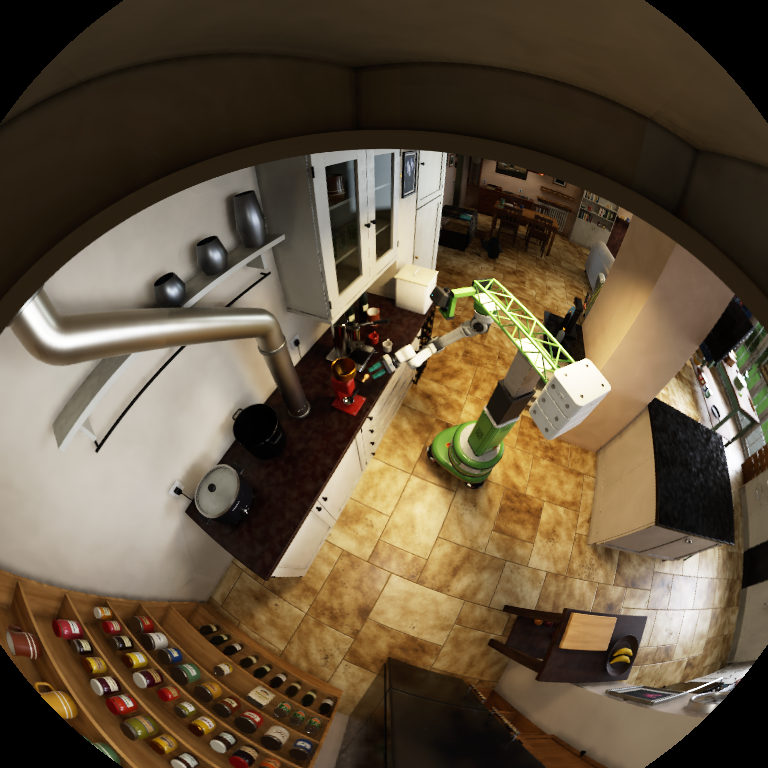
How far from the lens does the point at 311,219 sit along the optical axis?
1.021 metres

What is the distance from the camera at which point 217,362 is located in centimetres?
120.1

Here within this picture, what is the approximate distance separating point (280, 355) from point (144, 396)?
64.5 cm

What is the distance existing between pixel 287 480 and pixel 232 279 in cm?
104.2

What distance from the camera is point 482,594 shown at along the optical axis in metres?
1.615

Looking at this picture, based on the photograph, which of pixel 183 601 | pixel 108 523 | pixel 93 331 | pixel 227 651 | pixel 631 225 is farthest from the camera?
pixel 631 225

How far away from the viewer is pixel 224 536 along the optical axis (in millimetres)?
1136

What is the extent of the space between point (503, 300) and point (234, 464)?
4020mm

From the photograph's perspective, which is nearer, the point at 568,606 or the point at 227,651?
the point at 227,651

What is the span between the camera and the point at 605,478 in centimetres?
194.5

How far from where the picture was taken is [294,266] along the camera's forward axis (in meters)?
1.273

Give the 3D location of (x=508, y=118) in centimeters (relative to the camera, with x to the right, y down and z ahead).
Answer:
(68.0, -145.1, 92.2)

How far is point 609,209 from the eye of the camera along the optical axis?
480.4 centimetres

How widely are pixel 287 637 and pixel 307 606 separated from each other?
0.331 meters

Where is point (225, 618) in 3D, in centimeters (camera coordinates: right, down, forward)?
(-125.3, 185.3, 139.8)

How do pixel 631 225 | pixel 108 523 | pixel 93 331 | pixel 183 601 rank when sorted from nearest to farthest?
pixel 93 331, pixel 108 523, pixel 183 601, pixel 631 225

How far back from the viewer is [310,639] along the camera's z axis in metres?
1.399

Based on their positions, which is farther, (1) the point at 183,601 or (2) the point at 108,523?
(1) the point at 183,601

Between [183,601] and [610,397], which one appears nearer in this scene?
[183,601]

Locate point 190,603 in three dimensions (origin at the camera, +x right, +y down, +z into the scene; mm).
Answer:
(-1414, 1604, 1237)

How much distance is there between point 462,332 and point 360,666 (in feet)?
8.049

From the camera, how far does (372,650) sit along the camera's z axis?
4.484 ft

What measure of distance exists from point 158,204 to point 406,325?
1.783 meters
